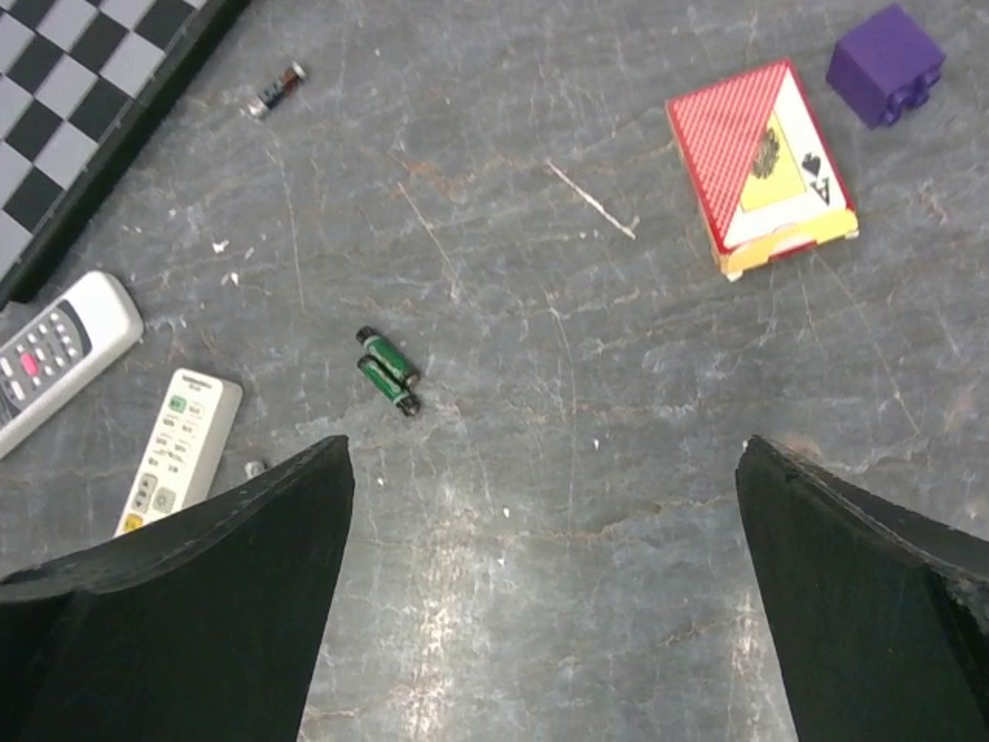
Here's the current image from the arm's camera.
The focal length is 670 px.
With the gripper as reference, the purple block sits to the right.
To reach the white remote control @ (84, 331), the hand has to go left.
